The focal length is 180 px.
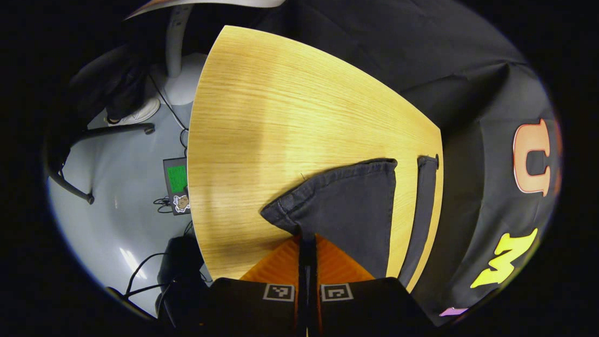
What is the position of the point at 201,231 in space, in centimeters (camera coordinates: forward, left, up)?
(10.7, 7.4, -5.3)

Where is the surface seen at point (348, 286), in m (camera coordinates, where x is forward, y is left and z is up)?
(0.063, -0.023, -0.065)

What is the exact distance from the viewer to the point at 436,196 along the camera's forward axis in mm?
442

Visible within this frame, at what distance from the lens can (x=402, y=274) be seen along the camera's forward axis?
320 mm

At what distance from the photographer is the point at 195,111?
0.107 m

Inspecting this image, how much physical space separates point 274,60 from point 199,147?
0.403 ft

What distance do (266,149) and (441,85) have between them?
0.798 metres

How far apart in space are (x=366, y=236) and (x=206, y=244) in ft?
0.614

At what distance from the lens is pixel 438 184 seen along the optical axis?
0.457 m

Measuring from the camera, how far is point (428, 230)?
1.412ft

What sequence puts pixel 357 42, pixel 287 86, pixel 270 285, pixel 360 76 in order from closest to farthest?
pixel 270 285 → pixel 287 86 → pixel 360 76 → pixel 357 42

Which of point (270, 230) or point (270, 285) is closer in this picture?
point (270, 285)

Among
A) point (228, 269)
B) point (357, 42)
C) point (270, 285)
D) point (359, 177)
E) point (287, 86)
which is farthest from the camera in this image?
point (357, 42)

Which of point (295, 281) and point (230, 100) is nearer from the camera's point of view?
point (295, 281)

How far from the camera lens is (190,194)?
0.345 feet

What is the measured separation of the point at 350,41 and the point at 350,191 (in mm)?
701

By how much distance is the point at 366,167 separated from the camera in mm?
199

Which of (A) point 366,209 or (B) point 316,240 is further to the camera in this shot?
(A) point 366,209

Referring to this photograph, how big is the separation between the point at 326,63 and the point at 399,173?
23.3 cm

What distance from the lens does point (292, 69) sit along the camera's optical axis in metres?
0.157

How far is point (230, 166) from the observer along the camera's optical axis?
0.405ft

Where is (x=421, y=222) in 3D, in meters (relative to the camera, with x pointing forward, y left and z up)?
(0.338, -0.305, -0.155)

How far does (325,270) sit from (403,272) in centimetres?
43.2
